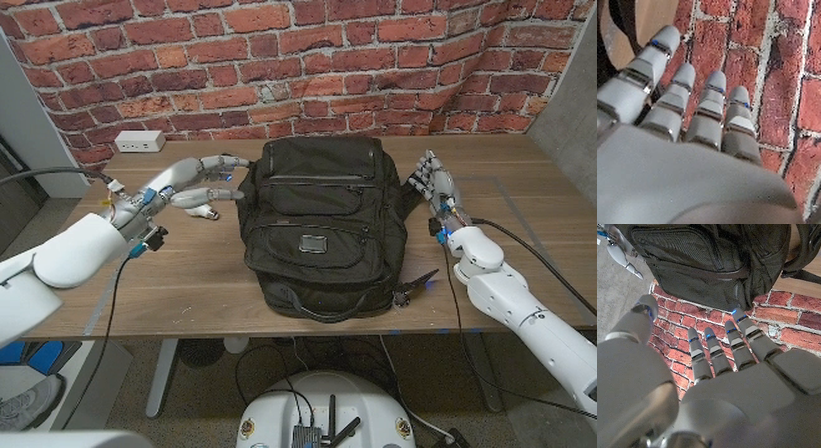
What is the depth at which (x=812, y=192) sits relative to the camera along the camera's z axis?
52.7cm

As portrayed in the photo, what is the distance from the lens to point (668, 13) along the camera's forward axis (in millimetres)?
445

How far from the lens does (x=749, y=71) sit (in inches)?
19.49

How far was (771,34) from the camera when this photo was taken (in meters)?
0.484

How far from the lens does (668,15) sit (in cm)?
44.8

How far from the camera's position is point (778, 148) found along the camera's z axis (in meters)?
0.489

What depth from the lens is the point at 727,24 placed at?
49.4cm

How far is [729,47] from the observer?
49.9 cm
